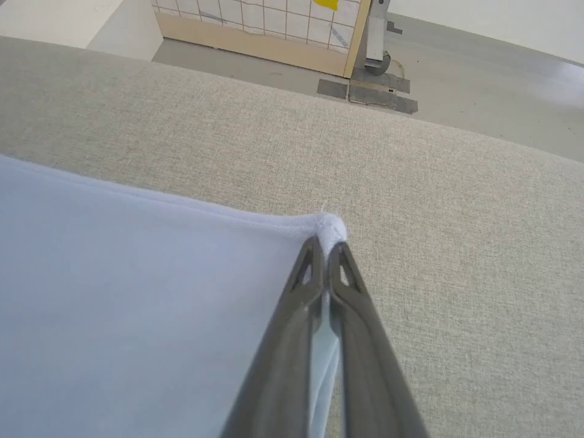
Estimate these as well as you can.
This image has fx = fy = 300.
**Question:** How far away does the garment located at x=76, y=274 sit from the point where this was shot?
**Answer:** around 14.8 cm

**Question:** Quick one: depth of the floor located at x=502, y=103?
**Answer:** around 76.7 cm

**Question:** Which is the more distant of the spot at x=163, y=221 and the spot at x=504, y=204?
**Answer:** the spot at x=504, y=204

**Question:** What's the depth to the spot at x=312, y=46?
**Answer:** around 68.8 cm

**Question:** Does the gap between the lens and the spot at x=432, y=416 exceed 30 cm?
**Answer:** nope

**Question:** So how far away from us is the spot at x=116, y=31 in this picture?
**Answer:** around 60.8 cm

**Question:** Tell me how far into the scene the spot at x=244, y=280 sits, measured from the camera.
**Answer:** around 14.7 cm

